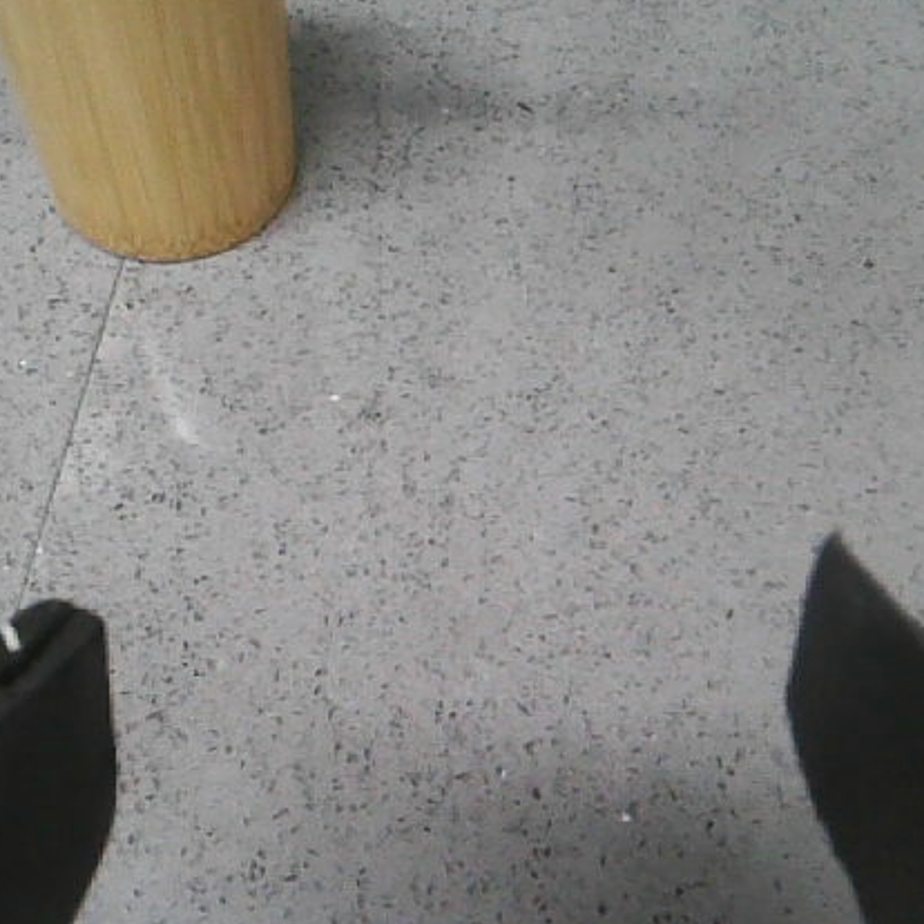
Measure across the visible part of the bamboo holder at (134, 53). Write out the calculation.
Actual size ≈ 7.5 cm
Edge pixels: (5, 63), (285, 42)
Size in the image = sqrt((285 - 5)^2 + (63 - 42)^2) = 281 px
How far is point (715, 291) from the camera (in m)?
0.349
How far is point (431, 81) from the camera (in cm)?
39.3
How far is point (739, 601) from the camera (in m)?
0.295
